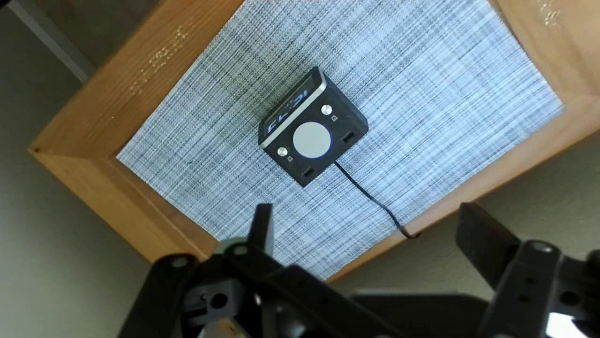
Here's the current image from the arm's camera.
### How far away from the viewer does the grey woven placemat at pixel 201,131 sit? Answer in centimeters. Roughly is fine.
From the viewpoint of this photo, the grey woven placemat at pixel 201,131 is 43 centimeters away.

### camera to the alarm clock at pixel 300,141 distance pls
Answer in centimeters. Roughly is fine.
The alarm clock at pixel 300,141 is at a depth of 36 centimeters.

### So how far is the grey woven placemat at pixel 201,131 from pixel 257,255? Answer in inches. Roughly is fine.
The segment joining the grey woven placemat at pixel 201,131 and pixel 257,255 has a length of 14 inches.

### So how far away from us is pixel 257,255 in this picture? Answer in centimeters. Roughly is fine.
Relative to the camera, pixel 257,255 sits at a depth of 11 centimeters.

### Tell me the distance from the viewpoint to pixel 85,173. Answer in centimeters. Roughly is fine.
The z-distance from the camera to pixel 85,173 is 47 centimeters.

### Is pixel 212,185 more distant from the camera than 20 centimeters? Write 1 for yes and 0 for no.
1

